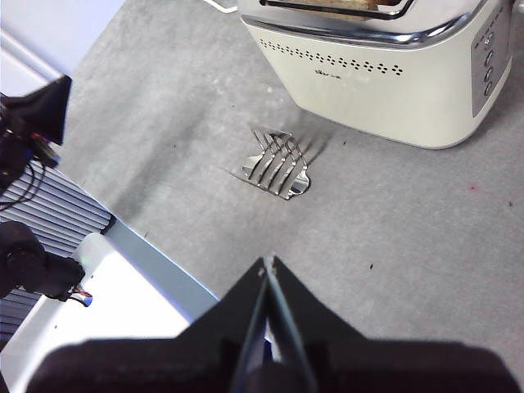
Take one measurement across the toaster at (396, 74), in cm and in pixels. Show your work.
True size: about 24.4 cm
Endpoints: (277, 74), (508, 74)
Size in pixels = 508 - 277 = 231 px
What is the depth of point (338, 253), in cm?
42.0
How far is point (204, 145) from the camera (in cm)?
59.2
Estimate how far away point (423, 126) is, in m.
0.372
